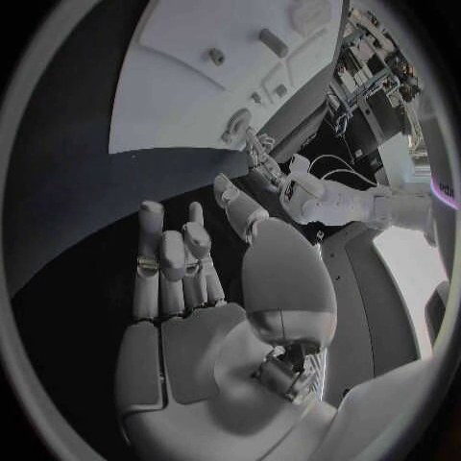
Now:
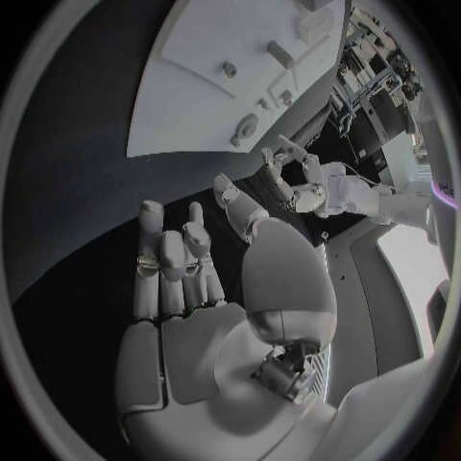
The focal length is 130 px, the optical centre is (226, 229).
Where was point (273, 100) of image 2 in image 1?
[266, 94]
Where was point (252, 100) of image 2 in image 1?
[244, 93]
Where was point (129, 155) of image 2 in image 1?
[111, 151]
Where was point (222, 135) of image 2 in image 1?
[212, 131]
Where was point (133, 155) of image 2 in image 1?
[116, 151]
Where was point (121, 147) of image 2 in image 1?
[103, 143]
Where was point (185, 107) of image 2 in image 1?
[170, 99]
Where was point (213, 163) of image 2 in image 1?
[205, 161]
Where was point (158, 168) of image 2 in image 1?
[145, 165]
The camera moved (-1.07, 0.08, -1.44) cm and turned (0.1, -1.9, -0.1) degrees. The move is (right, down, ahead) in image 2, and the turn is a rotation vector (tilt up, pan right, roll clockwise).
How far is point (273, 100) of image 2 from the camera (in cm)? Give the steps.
In image 1: (266, 94)
Lens distortion: too large to triangulate
Depth by eye ≈ 23.3 cm
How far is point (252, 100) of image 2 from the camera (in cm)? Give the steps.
In image 1: (244, 93)
Lens distortion: too large to triangulate
Depth by eye ≈ 19.9 cm
